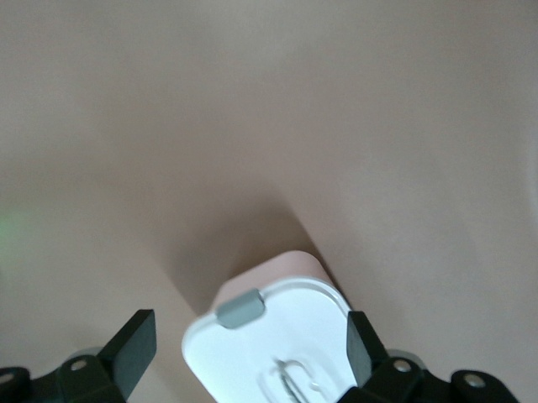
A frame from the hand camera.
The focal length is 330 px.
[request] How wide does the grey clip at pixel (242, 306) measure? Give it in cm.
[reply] 3.5 cm
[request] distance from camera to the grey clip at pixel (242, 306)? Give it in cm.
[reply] 40.5 cm
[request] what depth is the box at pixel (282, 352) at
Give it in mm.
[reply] 434 mm
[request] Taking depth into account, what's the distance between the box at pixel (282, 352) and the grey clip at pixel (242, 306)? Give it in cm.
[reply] 9.3 cm
